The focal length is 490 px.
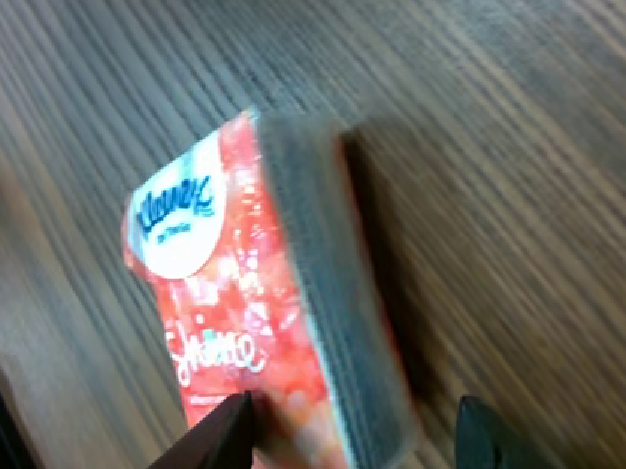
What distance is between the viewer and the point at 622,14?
7.4 cm

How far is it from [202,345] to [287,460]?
0.03 metres

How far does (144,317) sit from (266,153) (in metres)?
0.11

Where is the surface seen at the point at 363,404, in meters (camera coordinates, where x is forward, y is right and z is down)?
(0.085, 0.009, 0.030)

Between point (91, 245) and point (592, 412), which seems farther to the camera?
point (91, 245)

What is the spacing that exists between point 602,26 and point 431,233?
0.05 meters

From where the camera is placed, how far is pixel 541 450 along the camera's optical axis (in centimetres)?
9.2

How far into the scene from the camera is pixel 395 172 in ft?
0.34

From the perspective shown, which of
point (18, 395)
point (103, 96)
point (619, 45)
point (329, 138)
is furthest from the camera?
point (18, 395)

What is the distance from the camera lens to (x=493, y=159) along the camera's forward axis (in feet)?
0.30

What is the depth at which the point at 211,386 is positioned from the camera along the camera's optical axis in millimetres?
101

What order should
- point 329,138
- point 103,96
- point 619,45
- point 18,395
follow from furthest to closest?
point 18,395
point 103,96
point 329,138
point 619,45

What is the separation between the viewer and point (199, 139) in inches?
5.53

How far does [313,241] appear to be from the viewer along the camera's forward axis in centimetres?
8.6

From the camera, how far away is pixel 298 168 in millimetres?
88

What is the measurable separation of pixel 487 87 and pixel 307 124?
0.04 meters

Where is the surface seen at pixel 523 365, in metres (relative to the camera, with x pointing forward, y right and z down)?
(0.092, 0.042, 0.026)

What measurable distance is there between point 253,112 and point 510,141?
0.156 feet

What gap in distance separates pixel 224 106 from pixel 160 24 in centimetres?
3.5

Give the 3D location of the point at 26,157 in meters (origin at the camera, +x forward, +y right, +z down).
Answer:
(0.205, -0.115, -0.031)

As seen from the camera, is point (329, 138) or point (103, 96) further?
point (103, 96)

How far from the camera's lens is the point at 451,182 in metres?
0.10
